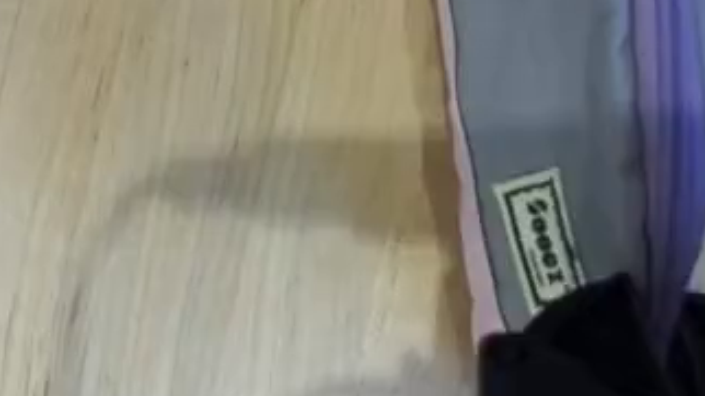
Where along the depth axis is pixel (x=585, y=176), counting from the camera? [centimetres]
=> 18.7 cm
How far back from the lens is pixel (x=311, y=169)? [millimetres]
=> 280 mm
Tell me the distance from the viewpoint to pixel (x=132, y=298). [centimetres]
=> 28.2 cm
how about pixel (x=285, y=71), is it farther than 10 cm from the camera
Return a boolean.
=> true
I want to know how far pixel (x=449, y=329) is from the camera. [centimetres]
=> 27.1 cm
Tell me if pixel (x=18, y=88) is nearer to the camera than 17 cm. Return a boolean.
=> false
